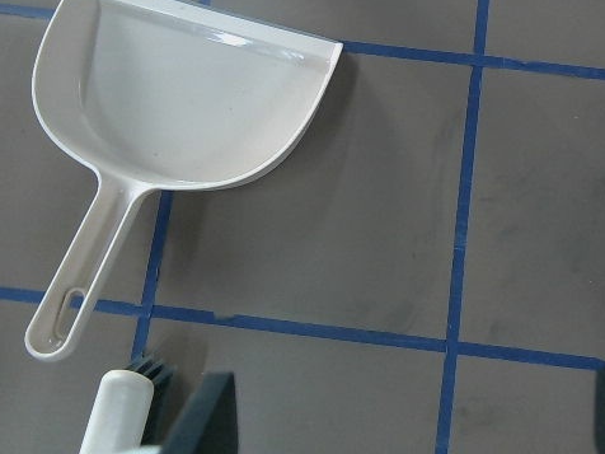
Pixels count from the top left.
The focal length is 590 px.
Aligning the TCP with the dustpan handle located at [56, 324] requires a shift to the left.
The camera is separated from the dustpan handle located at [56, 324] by 40.1 cm.
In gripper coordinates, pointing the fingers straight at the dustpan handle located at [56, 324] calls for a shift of 22.6 cm to the left and 7.0 cm down.
